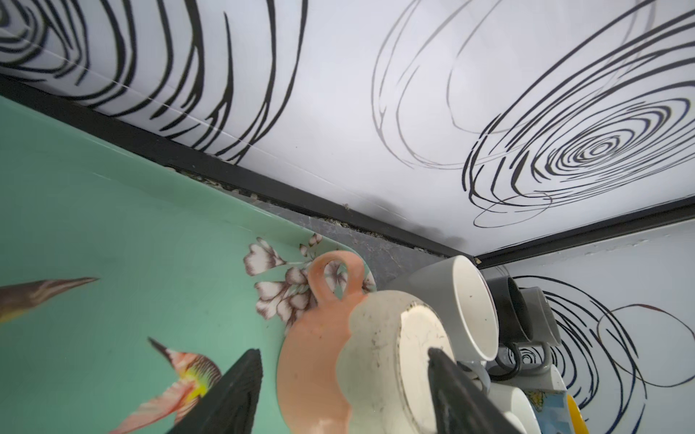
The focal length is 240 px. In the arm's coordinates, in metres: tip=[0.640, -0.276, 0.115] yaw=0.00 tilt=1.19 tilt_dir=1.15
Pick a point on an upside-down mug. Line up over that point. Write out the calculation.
Upside-down mug: at (338, 360)
Where the gripper would land: (236, 364)
Error right in the picture ~ 0.026 m
Error up in the picture ~ 0.000 m
Picture right, in the arm's axes = (cos(yaw), sin(yaw)) = (cos(0.00), sin(0.00)) = (1.000, 0.000)
Picture up, in the arm's axes = (-sin(yaw), cos(yaw)) = (0.000, 1.000)
Move = error right * picture right + error up * picture up = 0.026 * (1.000, 0.000) + 0.000 * (0.000, 1.000) = (0.026, 0.000) m
New position = tip + move = (0.640, -0.276) + (0.026, 0.000) = (0.666, -0.276) m
Distance to move = sqrt(0.026**2 + 0.000**2) = 0.026 m
Lined up before moving (within 0.02 m)? 0.026 >= 0.02, so no
